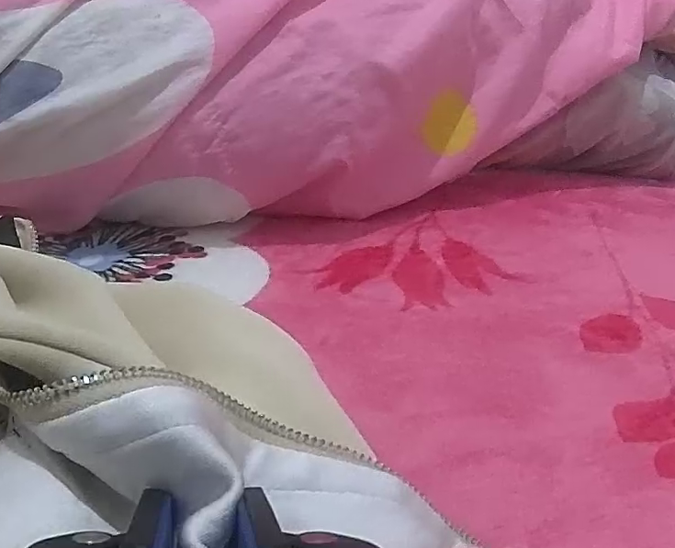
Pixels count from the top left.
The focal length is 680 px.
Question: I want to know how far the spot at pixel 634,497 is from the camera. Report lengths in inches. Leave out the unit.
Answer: 10.1

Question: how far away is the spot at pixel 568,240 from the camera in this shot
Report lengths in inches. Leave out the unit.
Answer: 20.3

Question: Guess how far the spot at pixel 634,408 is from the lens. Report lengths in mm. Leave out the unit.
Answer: 321

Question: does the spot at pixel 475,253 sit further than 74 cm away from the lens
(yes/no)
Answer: No.

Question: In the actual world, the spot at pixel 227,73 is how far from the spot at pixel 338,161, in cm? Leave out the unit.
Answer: 9.2

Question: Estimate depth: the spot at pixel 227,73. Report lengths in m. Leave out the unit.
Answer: 0.423

